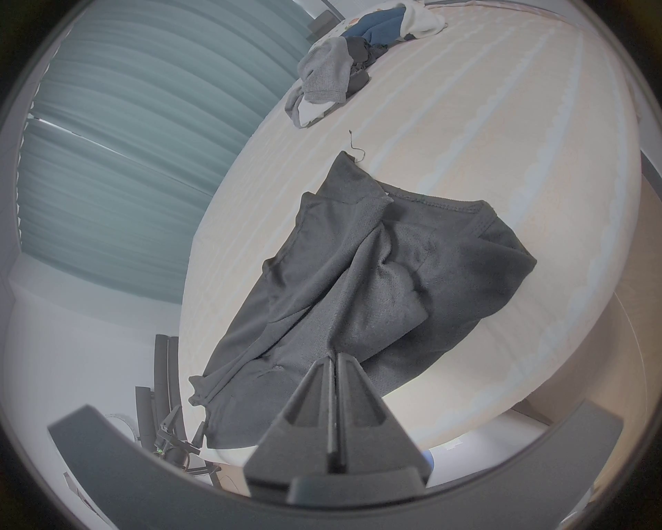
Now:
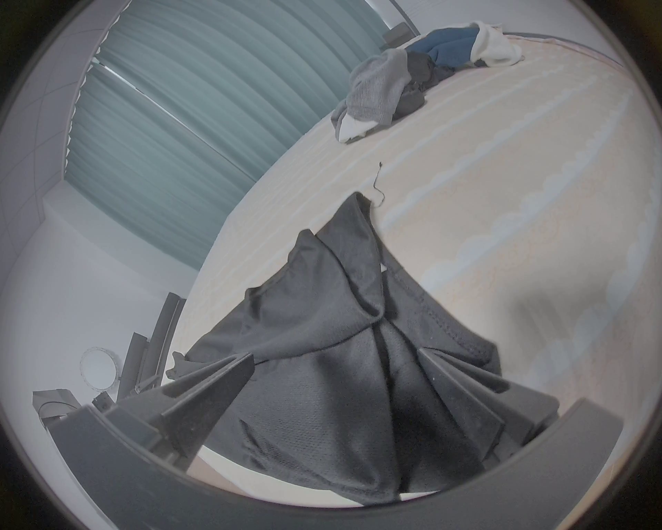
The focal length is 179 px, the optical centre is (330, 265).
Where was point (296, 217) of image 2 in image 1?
[283, 196]
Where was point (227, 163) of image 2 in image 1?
[179, 184]
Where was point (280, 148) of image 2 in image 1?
[228, 156]
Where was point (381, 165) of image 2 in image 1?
[350, 132]
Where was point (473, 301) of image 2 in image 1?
[456, 187]
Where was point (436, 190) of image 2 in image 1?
[403, 136]
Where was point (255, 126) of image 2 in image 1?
[200, 139]
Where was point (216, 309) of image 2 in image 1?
[222, 313]
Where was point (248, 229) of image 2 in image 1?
[228, 231]
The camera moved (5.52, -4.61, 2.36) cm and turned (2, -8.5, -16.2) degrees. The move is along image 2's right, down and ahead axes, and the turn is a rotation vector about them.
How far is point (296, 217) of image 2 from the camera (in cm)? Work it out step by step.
Same point in image 1: (283, 196)
Lens distortion: small
Corrected for the turn = (283, 196) rotated by (-2, 8.5, 16.2) degrees = (330, 198)
Parallax in x = 330 - 296 = 34 px
Pixels from centre = 330 - 330 = 0 px
Depth = (focal length · move right - pixels from centre · move ahead) / parallax = (179 · 5.52 - 0 · 2.36) / 34 = (988.08 - 0) / 34 = 988.08 / 34 = 29.1 cm
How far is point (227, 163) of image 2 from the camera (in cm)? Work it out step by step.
Same point in image 1: (179, 184)
Lens distortion: too large to triangulate
Estimated depth ≈ 130.8 cm
